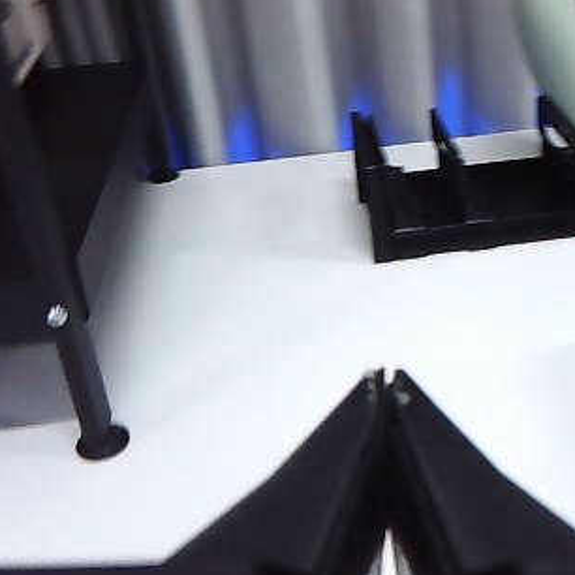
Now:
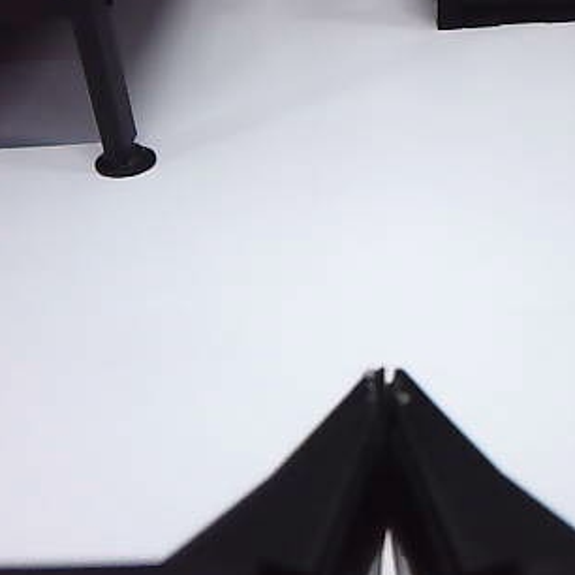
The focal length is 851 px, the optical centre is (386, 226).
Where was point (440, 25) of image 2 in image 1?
[376, 258]
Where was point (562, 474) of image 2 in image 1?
out of view
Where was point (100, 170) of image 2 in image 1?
[81, 453]
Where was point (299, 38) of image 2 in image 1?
[250, 278]
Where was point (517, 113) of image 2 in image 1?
[443, 363]
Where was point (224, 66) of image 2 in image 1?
[184, 316]
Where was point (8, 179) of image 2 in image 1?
out of view
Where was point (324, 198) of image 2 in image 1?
hidden
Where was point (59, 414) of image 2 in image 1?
out of view
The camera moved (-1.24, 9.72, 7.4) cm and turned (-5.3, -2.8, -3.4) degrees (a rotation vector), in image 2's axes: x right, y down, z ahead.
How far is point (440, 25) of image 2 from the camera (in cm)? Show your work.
Same point in image 1: (376, 258)
Lens distortion: small
Corrected for the turn = (376, 258) rotated by (5.3, 2.8, 3.4) degrees = (418, 180)
Parallax in y = 180 - 25 = 155 px
Pixels from centre = 180 - 226 = -46 px
Depth = (focal length * move down - pixels from centre * move ahead) / parallax = (851 * 9.72 - (-46) * 7.4) / 155 = (8271.72 - (-340.4)) / 155 = 8612.12 / 155 = 55.6 cm
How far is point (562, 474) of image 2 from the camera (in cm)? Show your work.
Same point in image 1: out of view, so can't triangulate
Depth by eye ~ 24.8 cm
